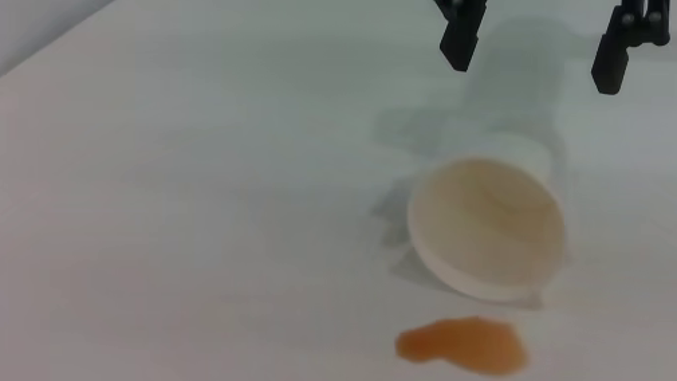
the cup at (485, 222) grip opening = 3.0 in
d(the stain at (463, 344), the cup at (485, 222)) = 3.0 in
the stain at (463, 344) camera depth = 13.8 in
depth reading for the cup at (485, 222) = 16.3 in
